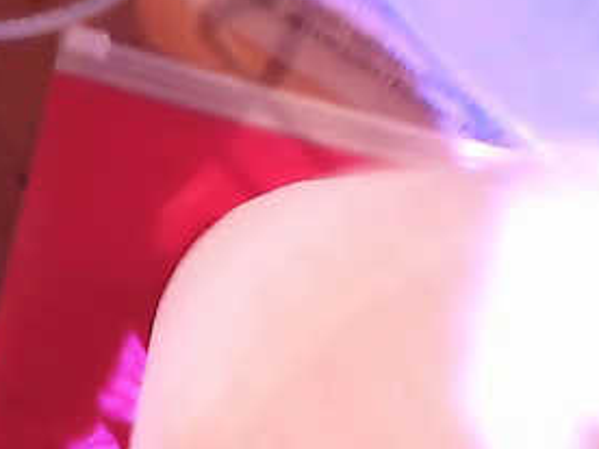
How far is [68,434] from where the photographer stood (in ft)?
0.97

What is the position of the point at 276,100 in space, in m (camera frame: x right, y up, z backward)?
(-0.007, 0.037, -0.299)

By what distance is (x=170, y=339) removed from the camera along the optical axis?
0.29 m

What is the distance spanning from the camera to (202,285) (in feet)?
0.97

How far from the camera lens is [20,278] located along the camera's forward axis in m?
0.29

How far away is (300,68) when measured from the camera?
0.982 feet

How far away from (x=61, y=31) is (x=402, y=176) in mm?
110

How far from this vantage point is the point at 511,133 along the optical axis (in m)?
0.30

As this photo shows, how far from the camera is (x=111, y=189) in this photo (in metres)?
0.29

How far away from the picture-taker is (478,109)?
303 millimetres

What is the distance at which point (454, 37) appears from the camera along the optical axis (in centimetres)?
30.2

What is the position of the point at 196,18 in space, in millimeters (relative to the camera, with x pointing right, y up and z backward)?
(-31, 61, -297)

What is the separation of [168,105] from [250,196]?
0.04 m

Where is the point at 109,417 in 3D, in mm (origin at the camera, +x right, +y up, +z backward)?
(-59, -60, -297)
